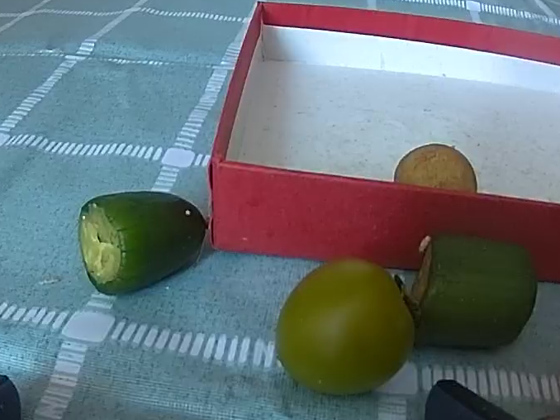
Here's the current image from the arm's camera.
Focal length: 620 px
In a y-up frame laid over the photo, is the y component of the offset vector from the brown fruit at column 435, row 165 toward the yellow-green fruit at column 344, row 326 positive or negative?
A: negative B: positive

A

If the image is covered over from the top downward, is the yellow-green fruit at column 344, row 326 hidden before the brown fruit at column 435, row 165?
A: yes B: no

B

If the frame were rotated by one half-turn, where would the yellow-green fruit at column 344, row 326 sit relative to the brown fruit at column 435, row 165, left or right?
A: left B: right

B

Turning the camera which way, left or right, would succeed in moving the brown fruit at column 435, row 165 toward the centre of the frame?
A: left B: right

B

